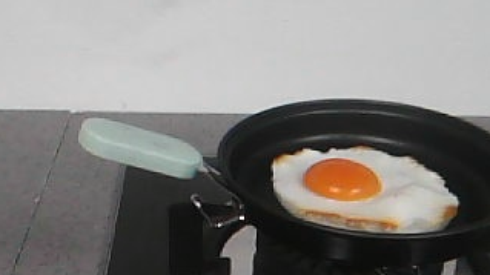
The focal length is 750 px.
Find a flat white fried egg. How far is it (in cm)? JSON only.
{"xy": [366, 191], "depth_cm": 41.5}
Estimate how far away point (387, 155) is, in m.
0.46
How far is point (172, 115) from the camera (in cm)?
70.6
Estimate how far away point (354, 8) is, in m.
0.65
